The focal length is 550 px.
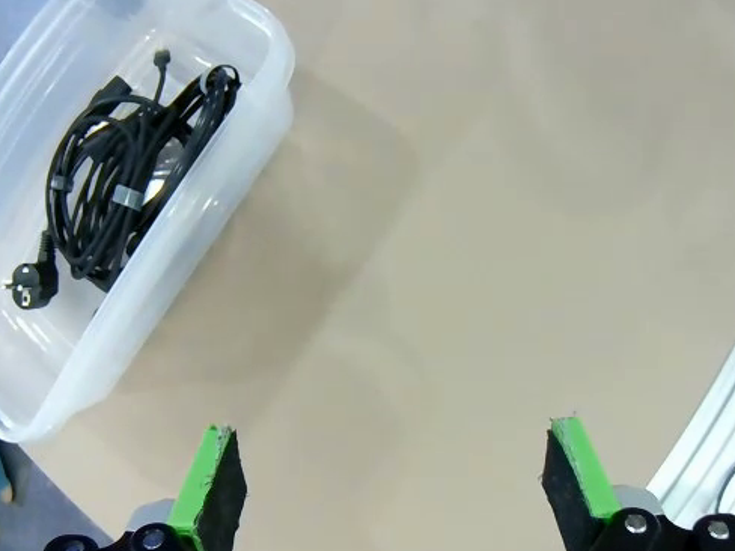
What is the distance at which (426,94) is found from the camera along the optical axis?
408 mm

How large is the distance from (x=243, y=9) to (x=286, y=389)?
10.45 inches

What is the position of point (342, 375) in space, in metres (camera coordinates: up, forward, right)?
(-0.073, 0.394, -0.018)

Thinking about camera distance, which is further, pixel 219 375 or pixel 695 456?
pixel 695 456

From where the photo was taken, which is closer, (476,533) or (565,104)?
(476,533)

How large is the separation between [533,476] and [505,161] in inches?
9.32

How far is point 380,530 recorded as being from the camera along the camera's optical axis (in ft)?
1.25

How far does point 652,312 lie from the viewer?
1.231 ft

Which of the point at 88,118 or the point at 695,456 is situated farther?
the point at 695,456

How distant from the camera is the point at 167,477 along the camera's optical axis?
400mm

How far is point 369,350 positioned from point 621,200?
22.3 centimetres

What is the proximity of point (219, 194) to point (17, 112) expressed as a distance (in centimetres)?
19.4

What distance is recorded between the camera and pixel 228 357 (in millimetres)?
404

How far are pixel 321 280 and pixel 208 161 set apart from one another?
0.13 metres

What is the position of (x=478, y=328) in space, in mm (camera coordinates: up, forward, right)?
(-38, 388, 80)

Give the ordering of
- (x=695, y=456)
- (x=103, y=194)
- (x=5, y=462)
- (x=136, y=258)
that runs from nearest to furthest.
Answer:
(x=136, y=258), (x=103, y=194), (x=695, y=456), (x=5, y=462)

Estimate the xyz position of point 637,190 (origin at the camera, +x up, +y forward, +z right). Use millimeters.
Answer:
(67, 385, 208)

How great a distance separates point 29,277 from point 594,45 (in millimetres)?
489

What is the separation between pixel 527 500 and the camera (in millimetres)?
372

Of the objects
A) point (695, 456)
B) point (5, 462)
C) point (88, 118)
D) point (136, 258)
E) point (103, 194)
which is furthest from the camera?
point (5, 462)

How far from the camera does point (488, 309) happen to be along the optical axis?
0.39m

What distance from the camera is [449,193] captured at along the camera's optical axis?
0.40 meters

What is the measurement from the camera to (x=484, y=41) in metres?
0.41
